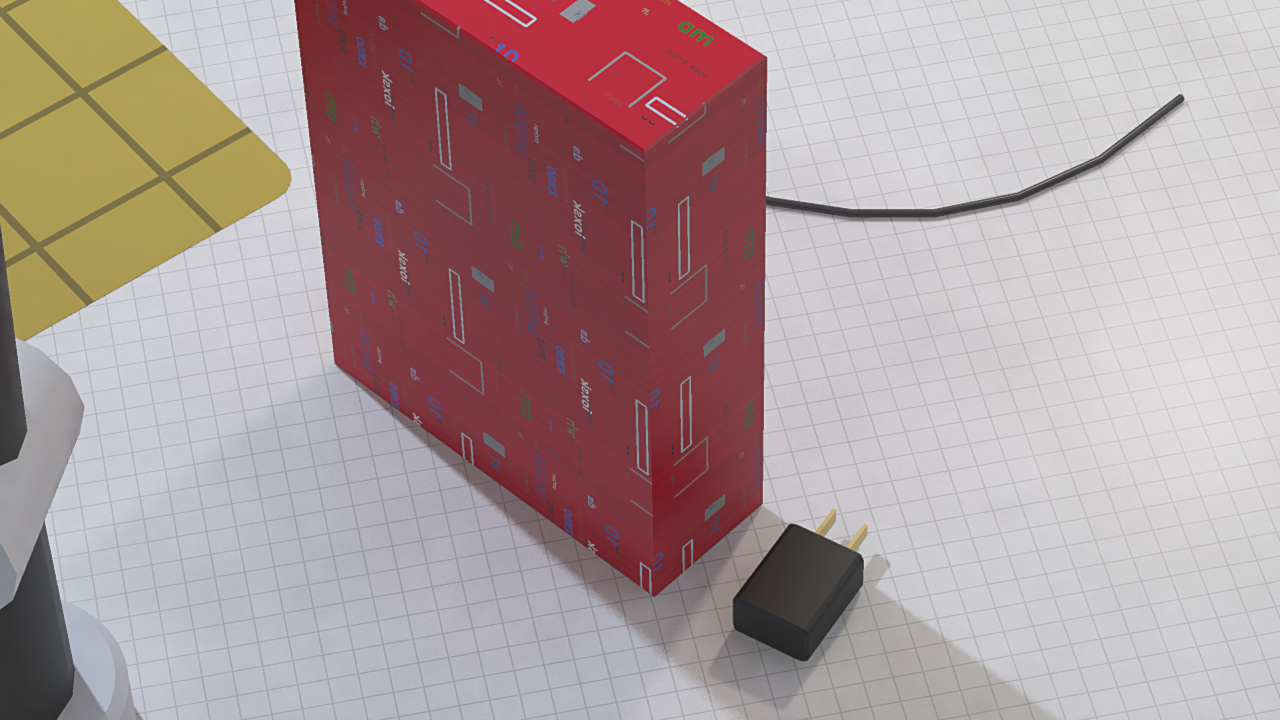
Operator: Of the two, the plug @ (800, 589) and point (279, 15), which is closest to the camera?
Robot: That would be the plug @ (800, 589).
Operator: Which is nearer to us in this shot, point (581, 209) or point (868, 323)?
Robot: Looks like point (581, 209).
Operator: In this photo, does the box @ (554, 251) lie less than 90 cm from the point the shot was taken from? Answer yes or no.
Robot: No.
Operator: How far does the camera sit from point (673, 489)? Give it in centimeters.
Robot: Approximately 139 cm.
